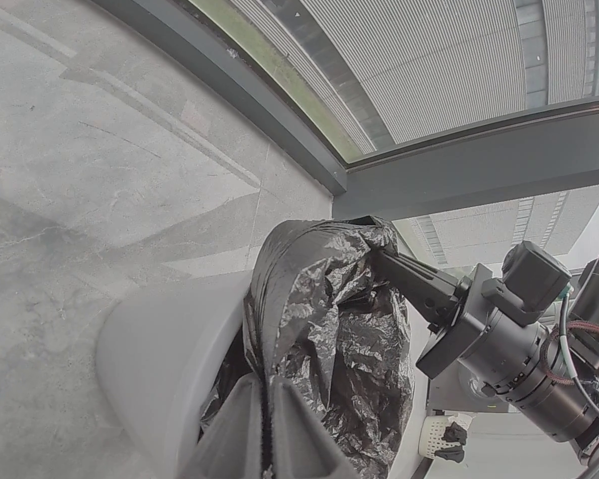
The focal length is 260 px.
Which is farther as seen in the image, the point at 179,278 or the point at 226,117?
the point at 226,117

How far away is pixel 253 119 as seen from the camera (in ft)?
1.618

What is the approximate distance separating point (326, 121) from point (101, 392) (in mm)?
664

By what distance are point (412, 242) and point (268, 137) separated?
3.018 feet

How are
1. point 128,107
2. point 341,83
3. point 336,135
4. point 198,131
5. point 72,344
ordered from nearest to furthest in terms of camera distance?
point 72,344 < point 128,107 < point 198,131 < point 341,83 < point 336,135

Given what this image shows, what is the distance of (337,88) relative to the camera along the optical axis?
1.678ft

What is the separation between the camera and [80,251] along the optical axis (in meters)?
0.229

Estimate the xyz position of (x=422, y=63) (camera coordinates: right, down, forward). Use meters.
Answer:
(0.246, -0.336, 0.428)

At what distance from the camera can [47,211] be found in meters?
0.201

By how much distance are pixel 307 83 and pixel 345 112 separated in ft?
0.386

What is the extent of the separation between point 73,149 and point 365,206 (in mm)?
613

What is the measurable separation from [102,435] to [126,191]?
0.995 ft

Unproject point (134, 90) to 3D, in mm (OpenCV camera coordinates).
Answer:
(-231, -219, 298)

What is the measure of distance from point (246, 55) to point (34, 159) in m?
0.409

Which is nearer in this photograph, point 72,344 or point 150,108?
point 72,344

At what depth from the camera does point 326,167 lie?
2.100 feet

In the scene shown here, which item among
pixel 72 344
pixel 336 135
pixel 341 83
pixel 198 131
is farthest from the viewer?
pixel 336 135

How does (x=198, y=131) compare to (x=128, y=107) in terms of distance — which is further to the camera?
(x=198, y=131)

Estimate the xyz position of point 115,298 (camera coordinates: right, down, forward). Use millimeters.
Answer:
(-214, 70, 256)

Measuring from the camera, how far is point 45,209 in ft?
0.654

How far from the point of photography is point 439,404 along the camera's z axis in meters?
1.638

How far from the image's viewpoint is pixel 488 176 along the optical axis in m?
0.498

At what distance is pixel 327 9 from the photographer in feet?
1.163
